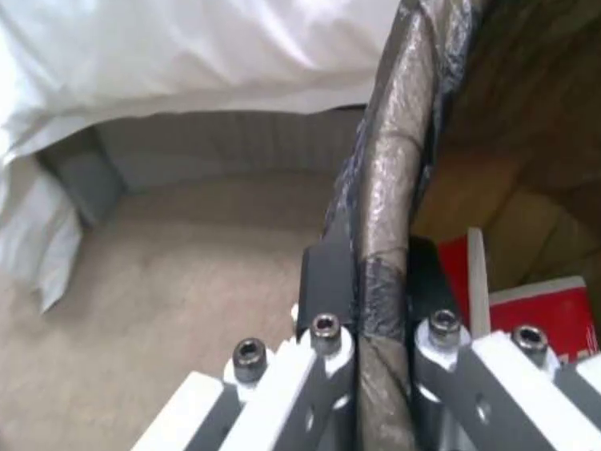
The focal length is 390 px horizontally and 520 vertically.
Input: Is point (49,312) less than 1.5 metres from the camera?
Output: yes
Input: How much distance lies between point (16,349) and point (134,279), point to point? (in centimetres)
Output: 20.4
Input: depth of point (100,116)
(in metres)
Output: 0.583
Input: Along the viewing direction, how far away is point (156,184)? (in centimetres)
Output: 86.9
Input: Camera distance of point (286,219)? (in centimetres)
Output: 81.0
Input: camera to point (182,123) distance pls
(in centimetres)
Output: 77.5
